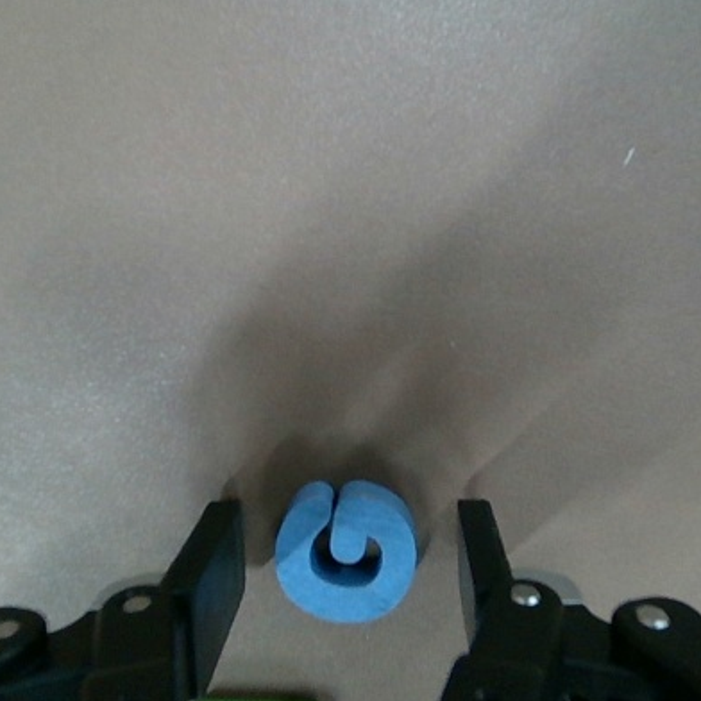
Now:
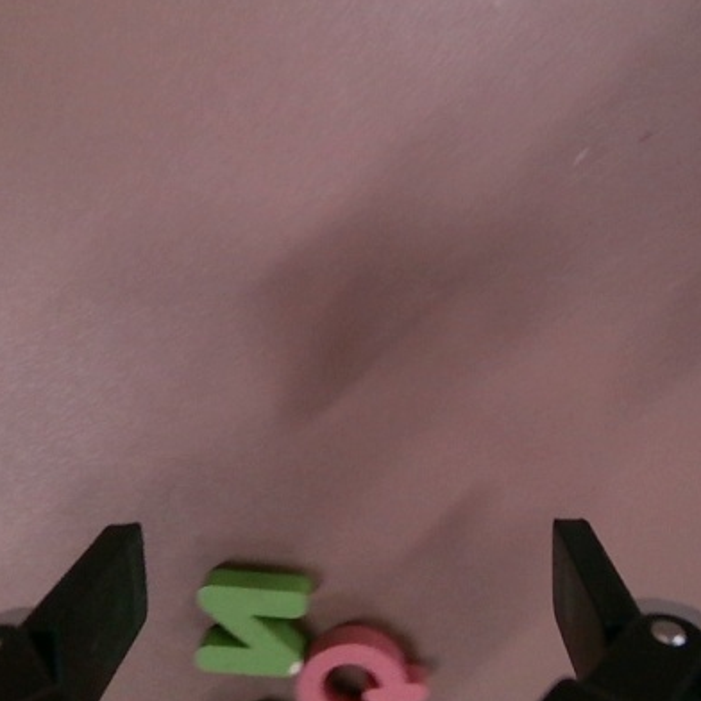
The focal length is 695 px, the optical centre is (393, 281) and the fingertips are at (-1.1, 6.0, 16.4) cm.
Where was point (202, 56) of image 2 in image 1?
[138, 59]
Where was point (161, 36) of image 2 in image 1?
[84, 38]
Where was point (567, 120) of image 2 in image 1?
[611, 110]
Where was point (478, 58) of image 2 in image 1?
[491, 37]
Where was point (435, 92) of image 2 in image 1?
[438, 84]
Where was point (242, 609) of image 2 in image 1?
out of view
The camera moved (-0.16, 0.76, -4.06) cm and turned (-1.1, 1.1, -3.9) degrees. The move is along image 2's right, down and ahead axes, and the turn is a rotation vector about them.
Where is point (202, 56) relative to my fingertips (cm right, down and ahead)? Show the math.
In image 1: (138, 59)
Lens distortion: small
With the camera's turn undone = (138, 59) rotated by (1.1, -1.1, 3.9) degrees = (137, 25)
Shift in x = 137 - 202 = -65 px
Pixels from centre = 137 - 393 = -256 px
Depth = (focal length * move right - pixels from centre * move ahead) / shift = (695 * (-0.16) - (-256) * (-4.06)) / (-65) = (-111.2 - 1039.36) / (-65) = -1150.56 / (-65) = 17.7 cm
Right of the camera = (x - centre x) * depth / focal length = (202 - 393) * 17.7 / 695 = -4.9 cm
Down from the camera = (y - centre y) * depth / focal length = (56 - 281) * 17.7 / 695 = -5.7 cm
From the fingertips = (right, down, depth) - fingertips = (-4.9, -5.7, 17.7) - (-1.1, 6.0, 16.4) = (-3.8, -11.7, 1.3) cm
Between the fingers? no
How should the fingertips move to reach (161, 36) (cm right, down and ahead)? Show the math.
In image 1: (84, 38)
Lens distortion: small
With the camera's turn undone = (84, 38) rotated by (1.1, -1.1, 3.9) degrees = (84, -1)
Shift in x = 84 - 161 = -77 px
Pixels from centre = 84 - 393 = -309 px
Depth = (focal length * move right - pixels from centre * move ahead) / shift = (695 * (-0.16) - (-309) * (-4.06)) / (-77) = (-111.2 - 1254.54) / (-77) = -1365.74 / (-77) = 17.7 cm
Right of the camera = (x - centre x) * depth / focal length = (161 - 393) * 17.7 / 695 = -5.9 cm
Down from the camera = (y - centre y) * depth / focal length = (36 - 281) * 17.7 / 695 = -6.2 cm
From the fingertips = (right, down, depth) - fingertips = (-5.9, -6.2, 17.7) - (-1.1, 6.0, 16.4) = (-4.8, -12.2, 1.3) cm
Between the fingers? no
